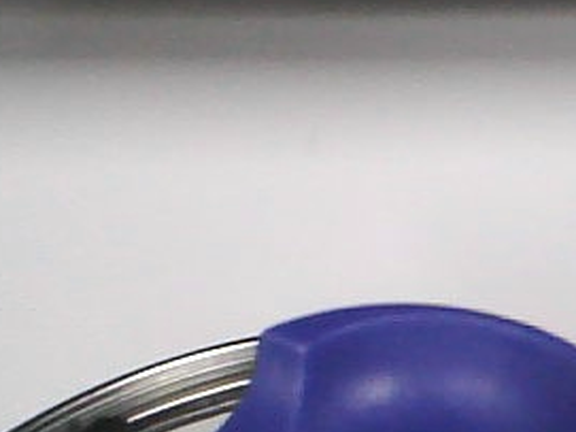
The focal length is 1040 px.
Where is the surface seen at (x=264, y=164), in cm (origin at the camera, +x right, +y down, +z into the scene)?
(-0.8, -1.9, 38.9)

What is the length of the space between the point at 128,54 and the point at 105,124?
0.027 m

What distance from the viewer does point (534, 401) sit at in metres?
0.123

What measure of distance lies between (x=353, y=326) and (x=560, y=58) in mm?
274

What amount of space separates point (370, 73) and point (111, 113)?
93 millimetres

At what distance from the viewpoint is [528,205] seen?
1.309 ft

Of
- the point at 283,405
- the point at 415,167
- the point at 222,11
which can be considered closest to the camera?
the point at 283,405

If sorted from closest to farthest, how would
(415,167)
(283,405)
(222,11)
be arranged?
(283,405)
(222,11)
(415,167)

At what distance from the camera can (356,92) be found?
1.244ft

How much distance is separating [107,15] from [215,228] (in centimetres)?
8.6

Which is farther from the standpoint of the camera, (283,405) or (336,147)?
(336,147)

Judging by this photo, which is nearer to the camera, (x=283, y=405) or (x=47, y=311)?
(x=283, y=405)

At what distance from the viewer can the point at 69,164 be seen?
0.386 m

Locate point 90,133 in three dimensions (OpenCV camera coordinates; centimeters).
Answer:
(-6.9, -2.9, 38.2)

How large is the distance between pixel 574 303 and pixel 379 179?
9.9cm

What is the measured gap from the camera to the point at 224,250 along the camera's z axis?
0.401 meters

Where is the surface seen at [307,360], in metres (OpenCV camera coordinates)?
(0.002, 0.017, 0.125)

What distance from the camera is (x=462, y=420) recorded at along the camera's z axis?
0.125 metres

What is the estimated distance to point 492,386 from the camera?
0.126 metres

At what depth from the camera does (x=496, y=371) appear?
0.126m

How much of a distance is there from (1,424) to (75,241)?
8.4 centimetres

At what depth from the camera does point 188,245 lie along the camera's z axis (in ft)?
1.311

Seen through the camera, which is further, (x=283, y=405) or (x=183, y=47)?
(x=183, y=47)
